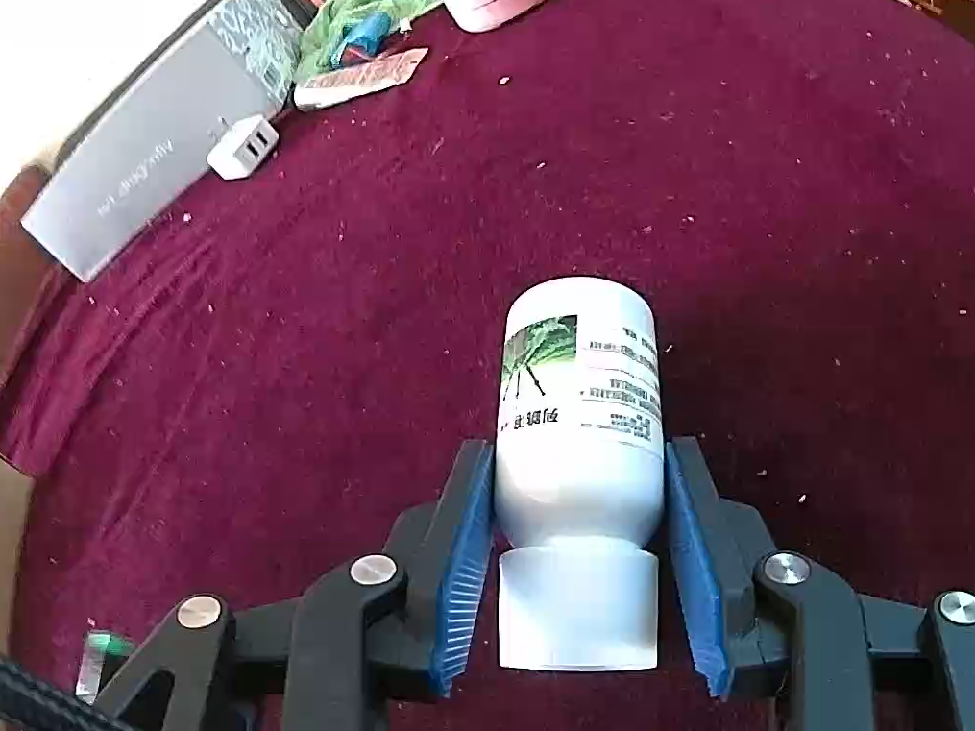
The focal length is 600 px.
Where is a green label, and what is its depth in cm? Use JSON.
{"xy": [581, 410], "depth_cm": 10.4}
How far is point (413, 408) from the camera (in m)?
0.167
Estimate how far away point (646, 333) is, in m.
0.123
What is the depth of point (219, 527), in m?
0.171
